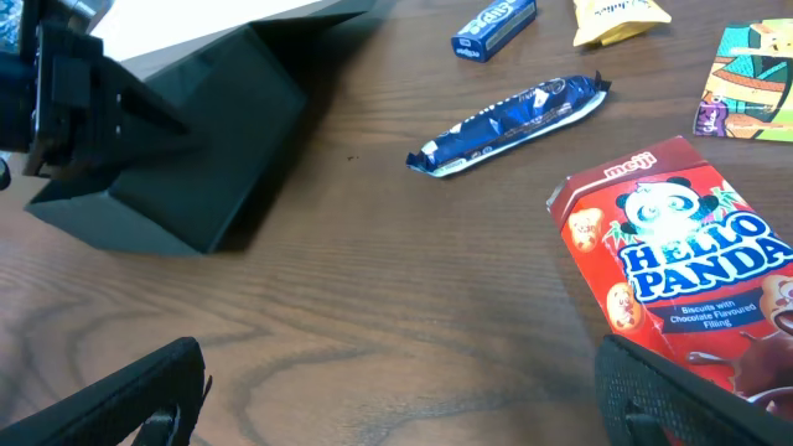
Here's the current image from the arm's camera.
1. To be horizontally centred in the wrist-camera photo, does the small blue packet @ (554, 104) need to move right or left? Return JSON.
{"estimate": "left"}
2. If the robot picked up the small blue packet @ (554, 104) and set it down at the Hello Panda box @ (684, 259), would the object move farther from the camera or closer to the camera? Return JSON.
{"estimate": "closer"}
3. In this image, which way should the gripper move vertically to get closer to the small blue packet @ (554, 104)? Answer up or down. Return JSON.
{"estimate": "up"}
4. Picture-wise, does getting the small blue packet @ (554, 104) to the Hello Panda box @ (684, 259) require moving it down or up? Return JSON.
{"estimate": "down"}
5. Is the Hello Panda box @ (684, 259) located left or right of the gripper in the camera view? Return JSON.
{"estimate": "right"}
